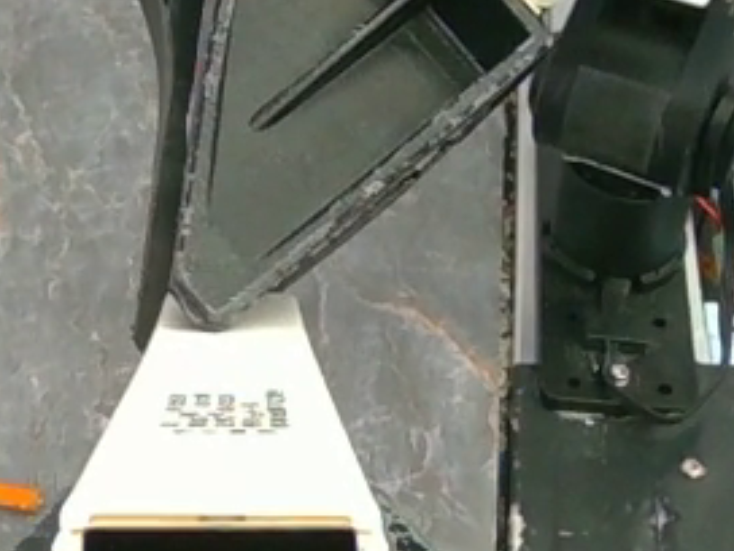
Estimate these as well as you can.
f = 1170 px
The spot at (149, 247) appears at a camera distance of 0.253 metres.
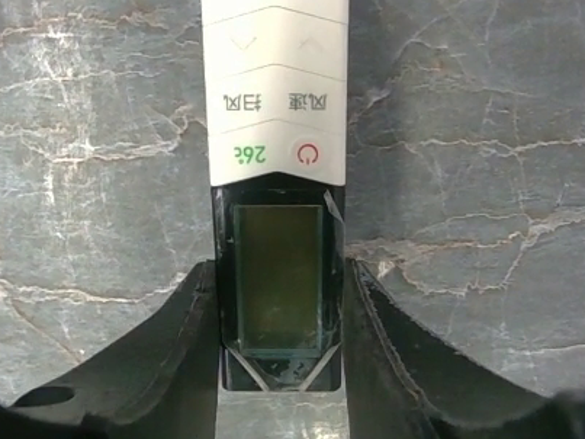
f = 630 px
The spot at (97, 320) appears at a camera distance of 0.172 metres.
